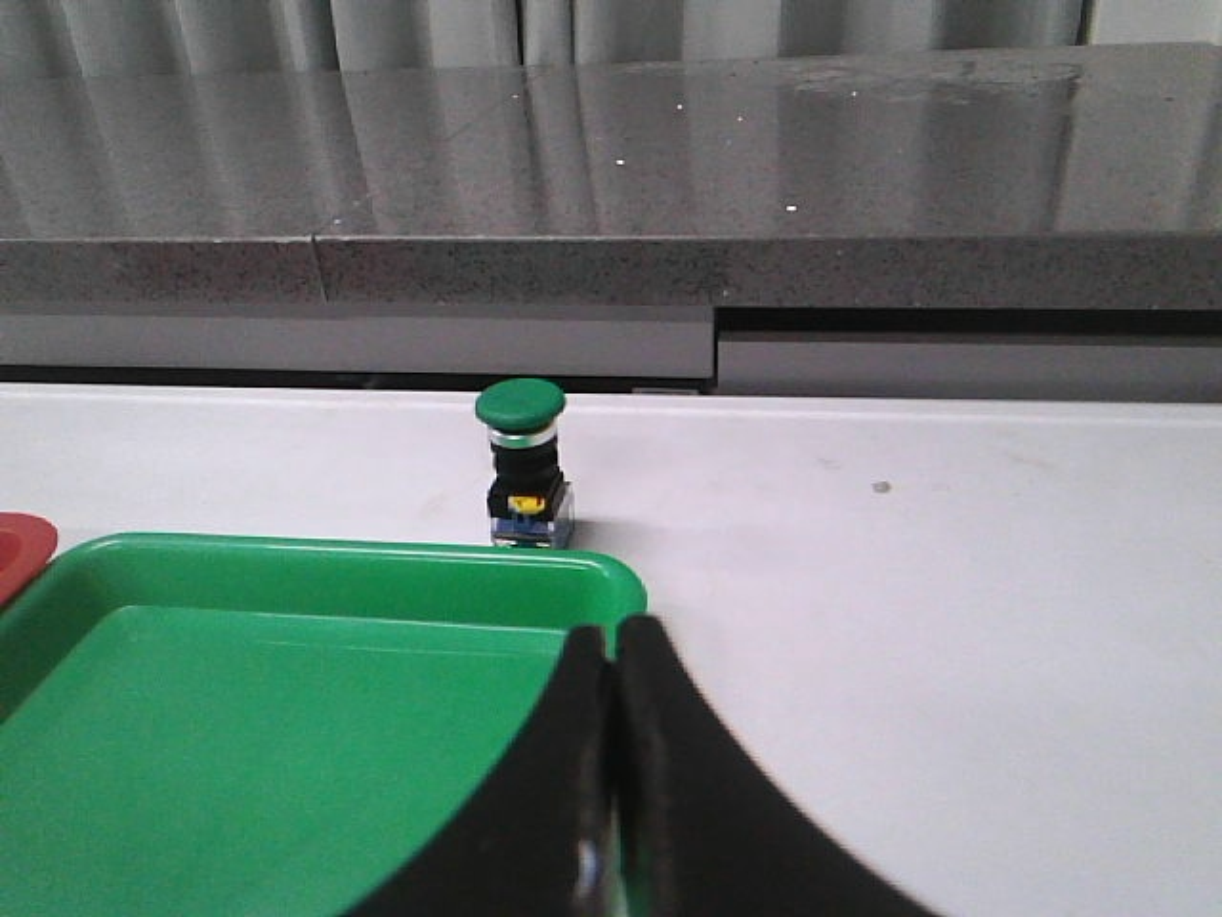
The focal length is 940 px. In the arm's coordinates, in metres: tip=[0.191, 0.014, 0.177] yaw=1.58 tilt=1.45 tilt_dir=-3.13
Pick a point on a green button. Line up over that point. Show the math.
Green button: at (516, 405)
Where the gripper would land: below the picture
Error right in the picture ≈ -0.045 m
Error up in the picture ≈ 0.261 m
Picture right, in the arm's axes = (cos(yaw), sin(yaw)) = (cos(1.58), sin(1.58)) = (-0.009, 1.000)
Picture up, in the arm's axes = (-sin(yaw), cos(yaw)) = (-1.000, -0.009)
Move = error right × picture right + error up × picture up = -0.045 × (-0.009, 1.000) + 0.261 × (-1.000, -0.009) = (-0.261, -0.047) m
Goal = tip + move = (0.191, 0.014) + (-0.261, -0.047) = (-0.070, -0.033) m
Distance to move = √((-0.261)² + (-0.047)²) = 0.265 m
Lined up to begin with (within 0.02 m)? 0.265 ≥ 0.02, so no
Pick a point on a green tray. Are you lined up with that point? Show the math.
Green tray: at (243, 721)
Where the gripper would land: below the picture
Error right in the picture ≈ -0.143 m
Error up in the picture ≈ 0.170 m
Picture right, in the arm's axes = (cos(yaw), sin(yaw)) = (cos(1.58), sin(1.58)) = (-0.009, 1.000)
Picture up, in the arm's axes = (-sin(yaw), cos(yaw)) = (-1.000, -0.009)
Move = error right × picture right + error up × picture up = -0.143 × (-0.009, 1.000) + 0.170 × (-1.000, -0.009) = (-0.169, -0.145) m
Goal = tip + move = (0.191, 0.014) + (-0.169, -0.145) = (0.022, -0.131) m
Distance to move = √((-0.169)² + (-0.145)²) = 0.223 m
Lined up (within 0.02 m)? 0.223 ≥ 0.02, so no
